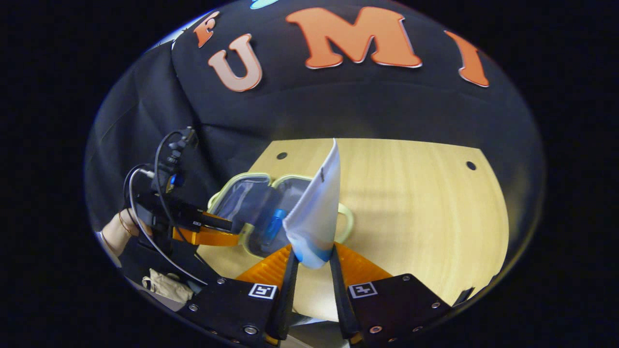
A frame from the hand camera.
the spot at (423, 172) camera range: 17.5 in.
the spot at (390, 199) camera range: 16.6 in.
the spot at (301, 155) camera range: 27.7 in.
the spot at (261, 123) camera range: 27.5 in.
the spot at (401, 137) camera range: 21.7 in.
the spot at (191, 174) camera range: 30.4 in.
